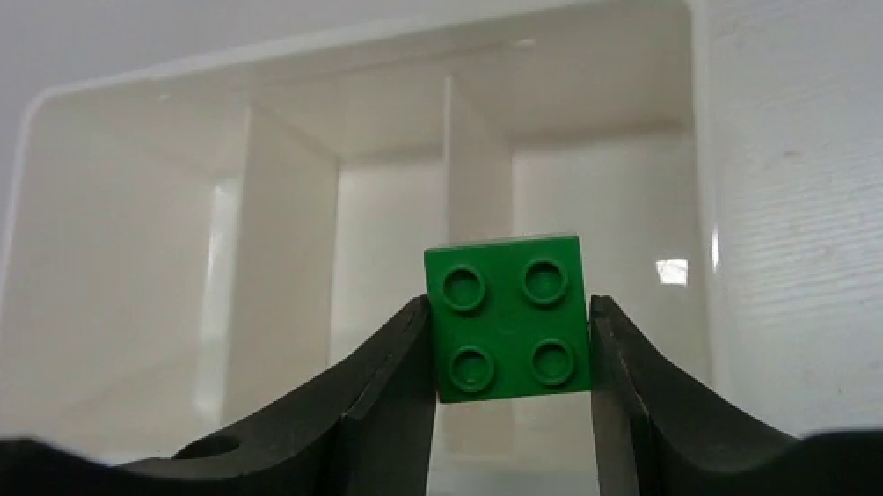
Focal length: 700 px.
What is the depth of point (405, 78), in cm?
24.8
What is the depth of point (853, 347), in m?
0.25
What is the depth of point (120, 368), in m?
0.29
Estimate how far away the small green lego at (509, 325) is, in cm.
14.0
